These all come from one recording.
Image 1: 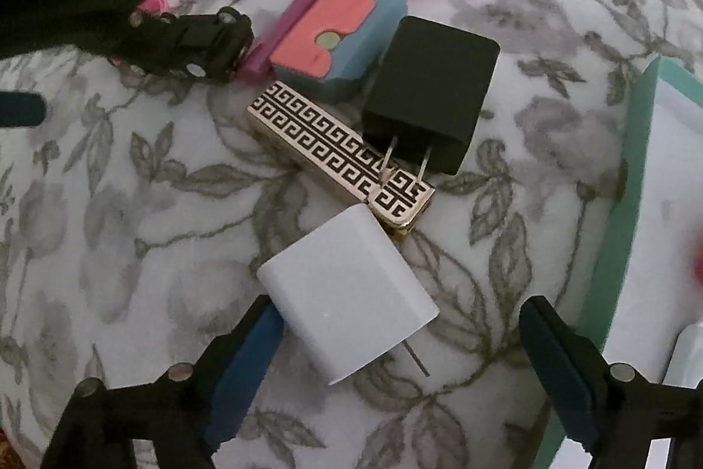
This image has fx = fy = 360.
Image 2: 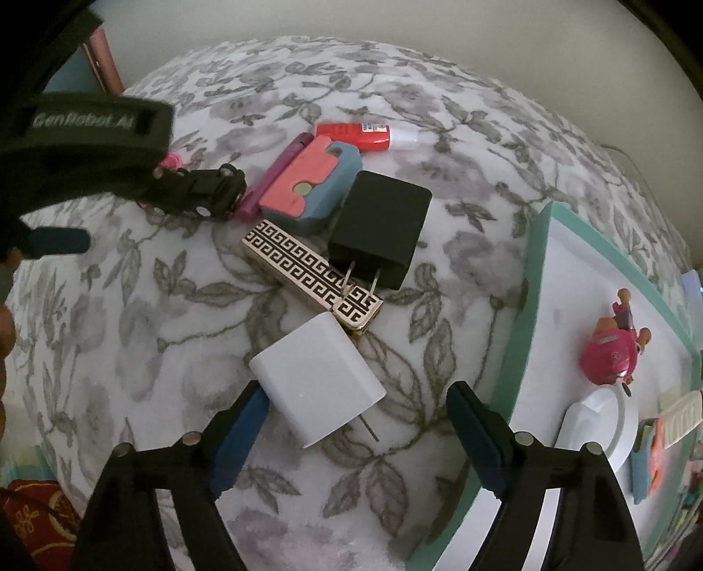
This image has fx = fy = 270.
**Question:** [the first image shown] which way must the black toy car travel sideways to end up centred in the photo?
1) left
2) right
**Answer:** 2) right

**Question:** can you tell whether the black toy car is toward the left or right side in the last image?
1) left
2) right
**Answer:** 1) left

